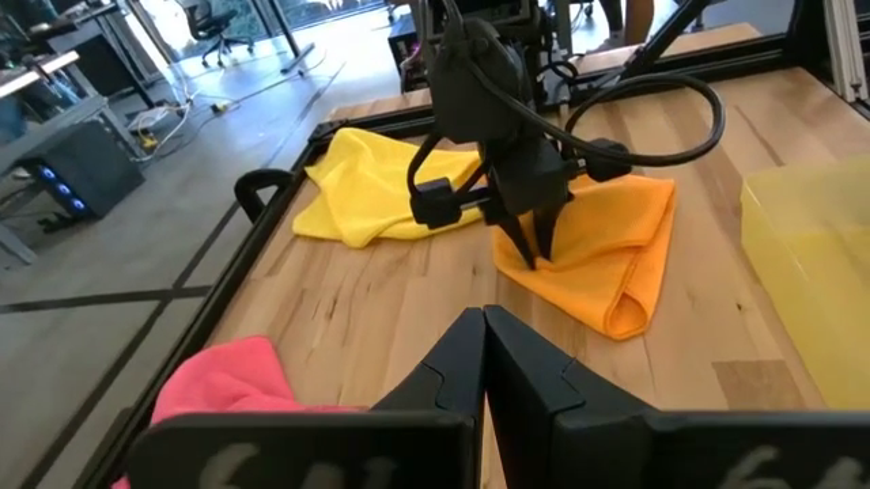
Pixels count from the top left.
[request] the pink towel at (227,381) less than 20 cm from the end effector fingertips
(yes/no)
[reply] No
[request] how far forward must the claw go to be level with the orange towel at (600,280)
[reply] 10.3 in
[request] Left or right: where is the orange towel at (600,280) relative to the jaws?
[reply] Right
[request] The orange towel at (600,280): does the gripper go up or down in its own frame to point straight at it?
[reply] Down
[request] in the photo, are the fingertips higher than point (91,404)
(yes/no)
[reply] Yes
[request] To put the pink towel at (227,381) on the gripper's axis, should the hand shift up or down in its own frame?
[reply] Down
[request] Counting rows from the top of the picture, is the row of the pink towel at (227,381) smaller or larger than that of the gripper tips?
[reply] Larger
